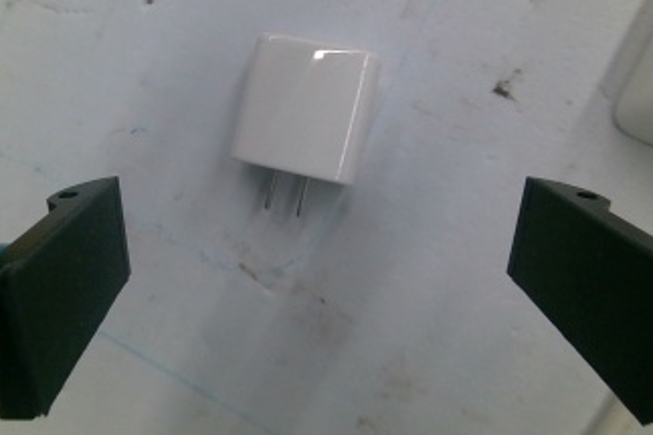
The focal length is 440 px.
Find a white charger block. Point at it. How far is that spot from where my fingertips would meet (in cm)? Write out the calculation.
Where the fingertips would meet: pixel (316, 221), depth: about 11.4 cm
White charger block: pixel (306, 106), depth: about 16.3 cm
Ahead = object depth - fingertip depth = 16.3 - 11.4 = 4.9 cm
Right of the fingertips: about 0.0 cm
Down from the fingertips: about -3.9 cm
Total distance = sqrt(ahead^2 + right^2 + down^2) = sqrt(4.9^2 + 0.0^2 + (-3.9)^2) = 6.3 cm
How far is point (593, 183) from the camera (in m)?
0.167
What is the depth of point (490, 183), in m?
0.173
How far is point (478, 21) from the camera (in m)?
0.175
